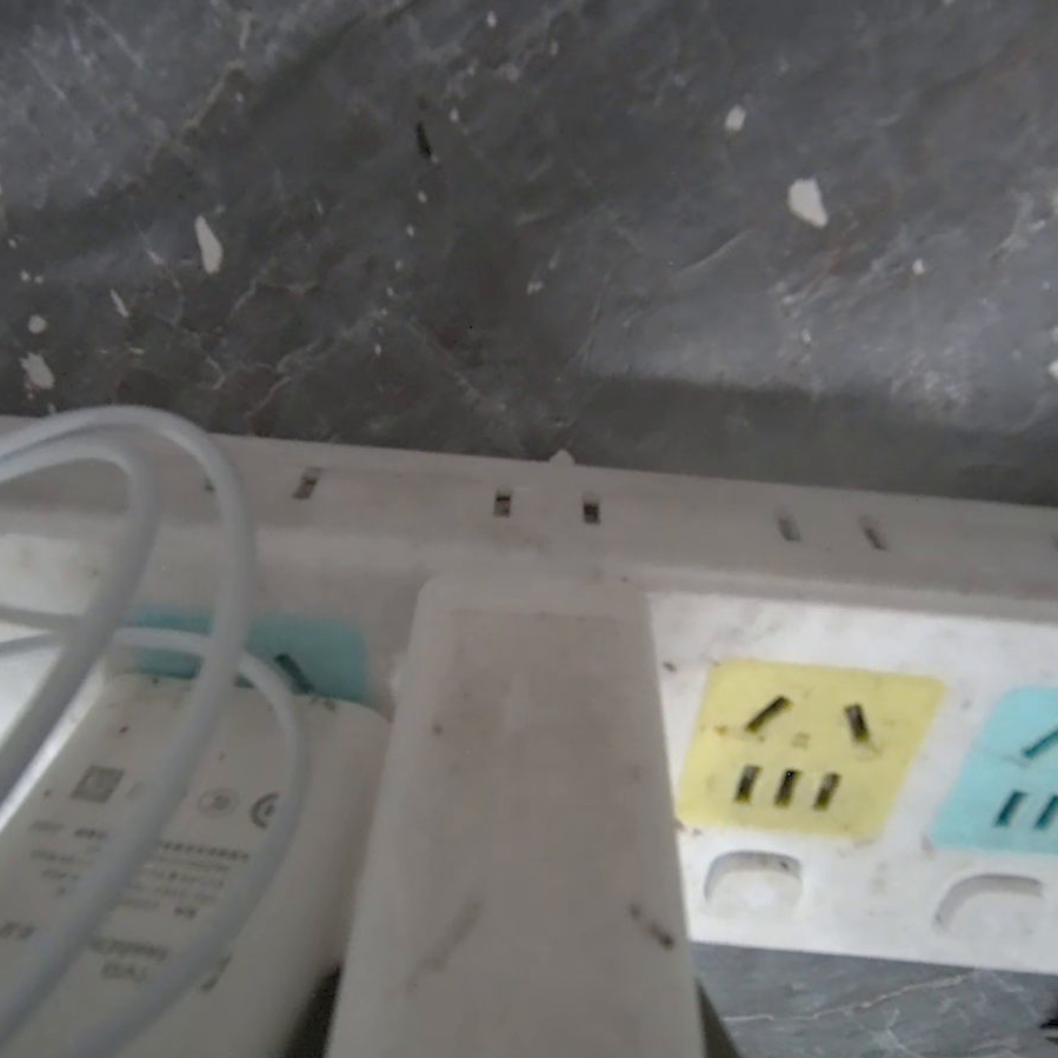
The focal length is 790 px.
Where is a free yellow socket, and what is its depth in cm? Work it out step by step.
Location: (806, 739)
Edge pixels: (693, 740), (913, 759)
Size in pixels = √((913 - 693)² + (759 - 740)²) = 221 px
Physical size ≈ 3.3 cm
Distance from the camera = focal length · physical size / size in pixels = 790 · 3.3 / 221 = 11.8 cm
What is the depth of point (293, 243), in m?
0.113
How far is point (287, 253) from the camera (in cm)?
11.4
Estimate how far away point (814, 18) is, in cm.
9.6
